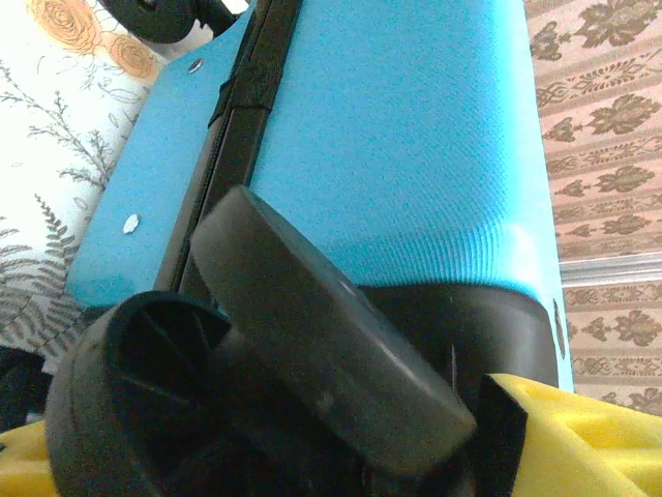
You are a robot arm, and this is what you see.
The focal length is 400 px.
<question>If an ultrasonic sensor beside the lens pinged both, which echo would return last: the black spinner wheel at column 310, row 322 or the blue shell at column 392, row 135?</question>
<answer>The blue shell</answer>
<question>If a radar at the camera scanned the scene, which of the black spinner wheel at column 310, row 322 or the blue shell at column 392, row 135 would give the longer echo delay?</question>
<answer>The blue shell</answer>
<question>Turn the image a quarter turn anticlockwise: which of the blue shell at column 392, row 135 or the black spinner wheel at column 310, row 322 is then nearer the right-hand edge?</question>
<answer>The black spinner wheel</answer>
